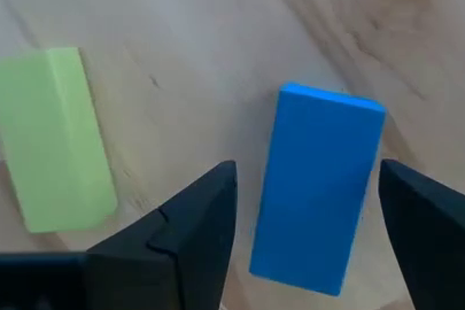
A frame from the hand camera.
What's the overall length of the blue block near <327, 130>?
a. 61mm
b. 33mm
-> a
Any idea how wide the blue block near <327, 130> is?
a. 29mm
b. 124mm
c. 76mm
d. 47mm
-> a
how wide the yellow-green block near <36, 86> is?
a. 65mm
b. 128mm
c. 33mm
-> c
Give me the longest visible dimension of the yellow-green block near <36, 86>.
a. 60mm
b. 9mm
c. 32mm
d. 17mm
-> a
